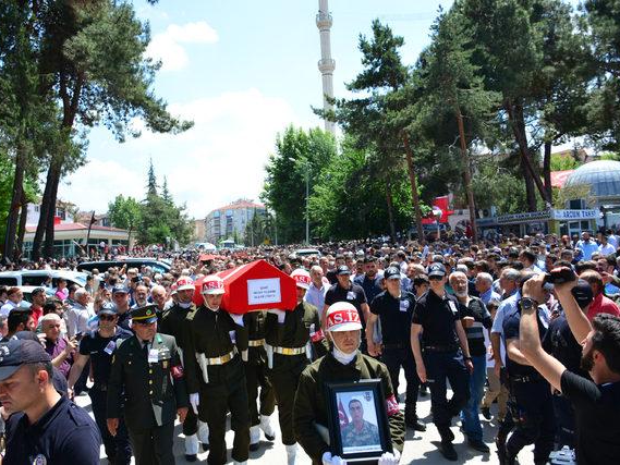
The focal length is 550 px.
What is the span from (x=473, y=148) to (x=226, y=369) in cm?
2694

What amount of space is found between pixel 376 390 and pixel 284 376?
3.10m

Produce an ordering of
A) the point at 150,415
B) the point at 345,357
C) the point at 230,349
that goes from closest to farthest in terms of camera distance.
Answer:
the point at 345,357, the point at 150,415, the point at 230,349

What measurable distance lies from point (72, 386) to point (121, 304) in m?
1.61

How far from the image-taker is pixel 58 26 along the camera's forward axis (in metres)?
26.3

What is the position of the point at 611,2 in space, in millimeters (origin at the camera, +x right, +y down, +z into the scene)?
(14407, -10977, 26465)

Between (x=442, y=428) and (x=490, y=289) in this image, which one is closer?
(x=442, y=428)

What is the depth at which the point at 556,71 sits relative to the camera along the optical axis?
103 feet

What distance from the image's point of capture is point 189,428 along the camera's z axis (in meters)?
6.79

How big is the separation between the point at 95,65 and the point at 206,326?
22.1 metres

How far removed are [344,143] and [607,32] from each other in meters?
23.5

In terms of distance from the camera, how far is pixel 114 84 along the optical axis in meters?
25.6

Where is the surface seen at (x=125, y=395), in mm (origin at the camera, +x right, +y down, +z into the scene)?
(-1739, 1544, 5148)

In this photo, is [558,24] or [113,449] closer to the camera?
[113,449]

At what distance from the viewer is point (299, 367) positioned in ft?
21.1

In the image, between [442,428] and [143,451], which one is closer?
[143,451]

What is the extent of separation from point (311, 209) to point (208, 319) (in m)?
43.7

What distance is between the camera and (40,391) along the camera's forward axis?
108 inches

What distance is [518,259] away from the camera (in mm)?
10459

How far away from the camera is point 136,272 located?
15.3 meters

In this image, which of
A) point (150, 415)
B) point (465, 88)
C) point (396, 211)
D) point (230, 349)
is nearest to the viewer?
point (150, 415)

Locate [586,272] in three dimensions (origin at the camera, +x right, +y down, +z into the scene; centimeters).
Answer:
(286, 42, 573)

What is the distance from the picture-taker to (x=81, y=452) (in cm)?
255
